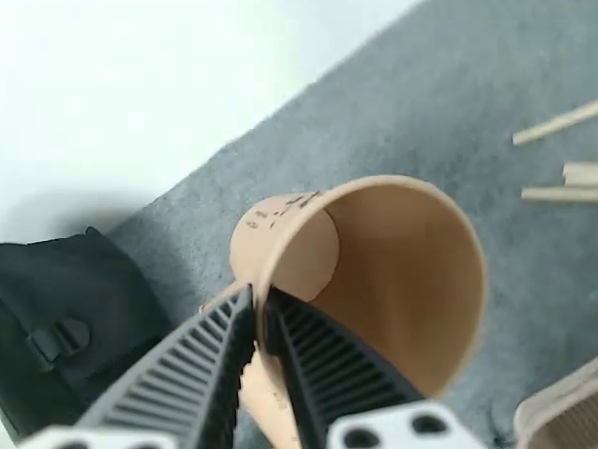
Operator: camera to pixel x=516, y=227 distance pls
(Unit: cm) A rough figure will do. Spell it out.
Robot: thirty-three centimetres
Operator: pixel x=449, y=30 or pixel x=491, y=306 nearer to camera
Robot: pixel x=491, y=306
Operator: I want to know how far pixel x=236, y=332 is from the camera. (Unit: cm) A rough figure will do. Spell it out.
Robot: eleven centimetres
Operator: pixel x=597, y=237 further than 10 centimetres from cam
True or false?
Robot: true
